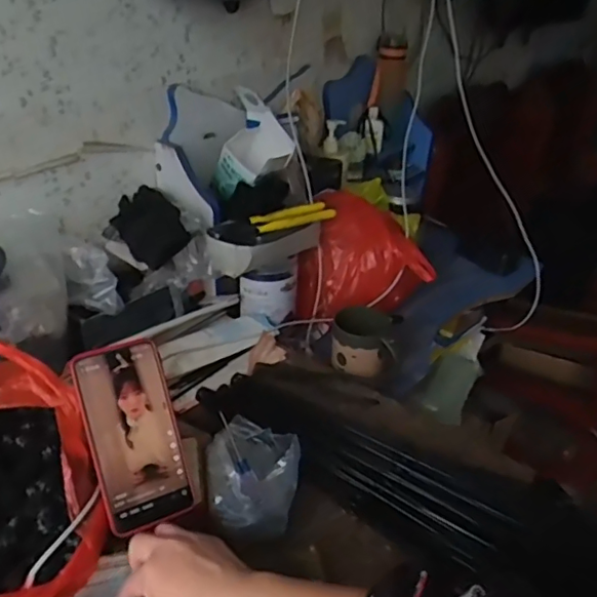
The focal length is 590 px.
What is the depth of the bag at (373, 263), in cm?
98.1
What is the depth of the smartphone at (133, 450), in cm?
53.0
